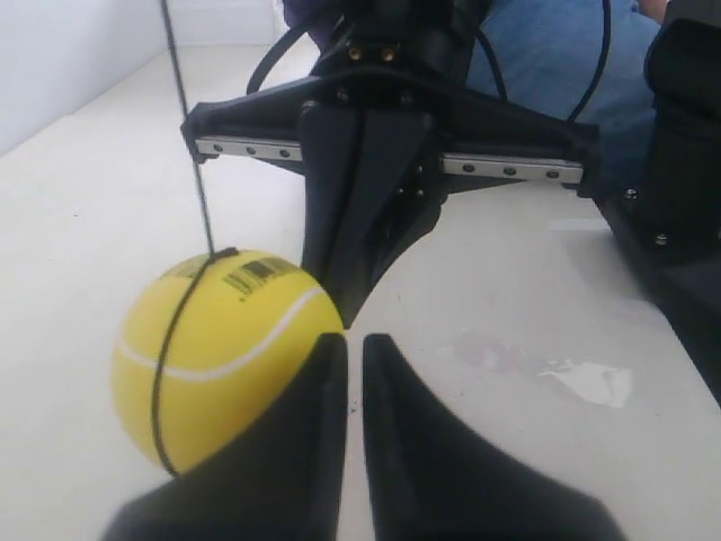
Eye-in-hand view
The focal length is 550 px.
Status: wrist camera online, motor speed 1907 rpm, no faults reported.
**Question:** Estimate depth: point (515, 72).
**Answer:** ~51.6 centimeters

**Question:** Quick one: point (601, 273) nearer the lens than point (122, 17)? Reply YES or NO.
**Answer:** YES

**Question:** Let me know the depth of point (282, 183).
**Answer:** ~61.0 centimeters

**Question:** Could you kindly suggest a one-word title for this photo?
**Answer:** Robotics

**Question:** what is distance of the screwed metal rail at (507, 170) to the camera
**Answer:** ~18.8 centimeters

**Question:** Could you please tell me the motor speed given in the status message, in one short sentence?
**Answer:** The motor speed is 1907 rpm.

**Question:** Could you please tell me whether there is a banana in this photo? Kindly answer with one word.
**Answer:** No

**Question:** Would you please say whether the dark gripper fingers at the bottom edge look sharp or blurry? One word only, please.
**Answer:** Blurry

